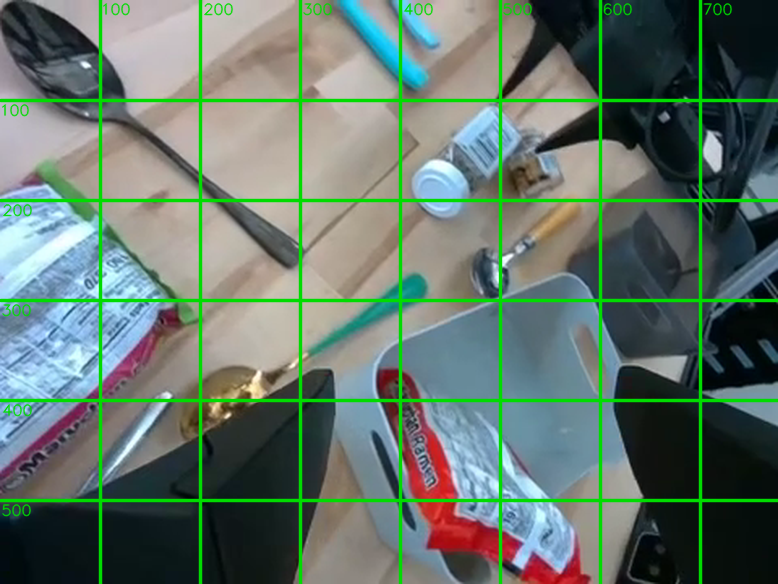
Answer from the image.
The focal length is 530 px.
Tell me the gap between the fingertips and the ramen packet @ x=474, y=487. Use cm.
16.4
